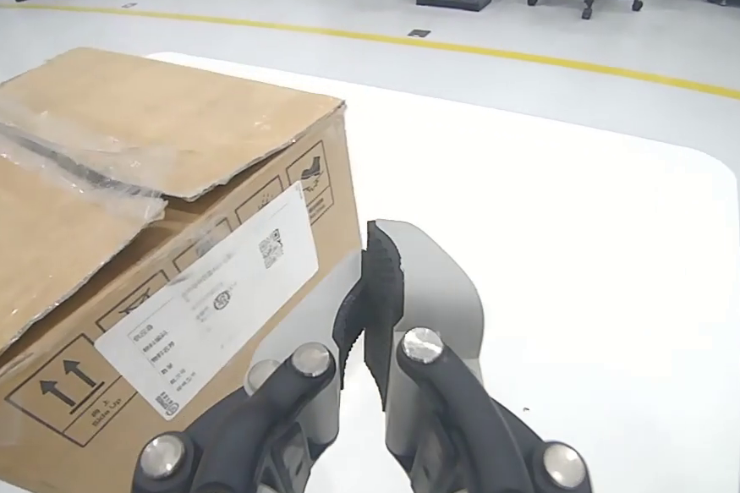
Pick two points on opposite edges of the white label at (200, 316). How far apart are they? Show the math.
Real size: about 12.7 cm
Opposite edges: (130, 383), (307, 216)
Apparent size = sqrt((307 - 130)^2 + (383 - 216)^2) = 243 px
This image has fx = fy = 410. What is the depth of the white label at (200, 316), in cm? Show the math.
Distance = focal length * real size / apparent size = 410 * 12.7 / 243 = 21.4 cm
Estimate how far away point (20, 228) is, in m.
0.183
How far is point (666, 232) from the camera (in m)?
0.366
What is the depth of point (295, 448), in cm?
8.2
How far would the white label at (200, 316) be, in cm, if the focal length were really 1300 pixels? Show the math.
Distance = focal length * real size / apparent size = 1300 * 12.7 / 243 = 67.9 cm
